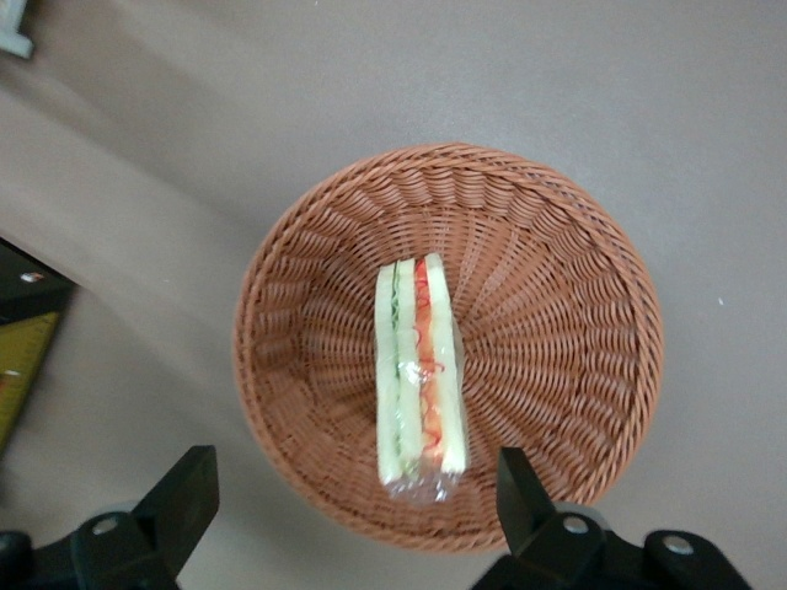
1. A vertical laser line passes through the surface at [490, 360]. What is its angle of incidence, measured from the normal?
4°
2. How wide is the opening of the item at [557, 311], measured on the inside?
274 mm
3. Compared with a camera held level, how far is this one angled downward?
78°
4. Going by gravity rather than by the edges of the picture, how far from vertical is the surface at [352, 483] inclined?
33°
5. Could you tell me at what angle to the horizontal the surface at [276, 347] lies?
62°
